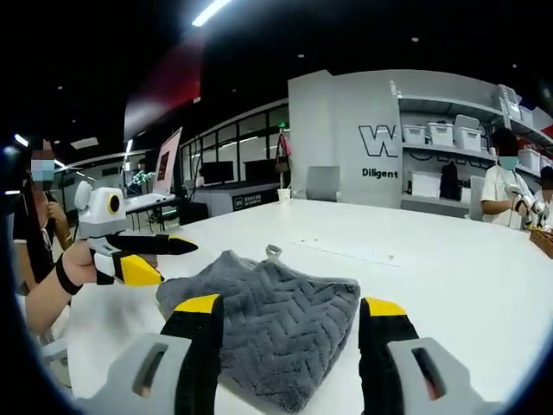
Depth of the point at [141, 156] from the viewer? about 404 cm
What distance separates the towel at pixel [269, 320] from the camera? about 16 cm
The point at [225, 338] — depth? about 13 cm
